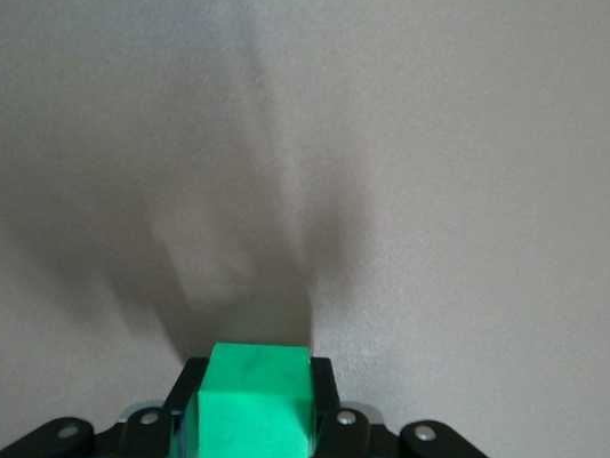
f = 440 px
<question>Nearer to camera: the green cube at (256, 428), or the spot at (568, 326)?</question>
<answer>The green cube at (256, 428)</answer>
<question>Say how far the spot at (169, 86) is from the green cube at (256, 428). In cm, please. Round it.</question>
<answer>~11 cm</answer>
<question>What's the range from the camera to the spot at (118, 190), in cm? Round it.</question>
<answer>~15 cm</answer>
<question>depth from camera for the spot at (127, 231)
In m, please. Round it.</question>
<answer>~0.15 m</answer>
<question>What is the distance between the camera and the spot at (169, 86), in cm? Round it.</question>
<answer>~14 cm</answer>
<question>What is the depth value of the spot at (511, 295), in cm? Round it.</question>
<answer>~17 cm</answer>
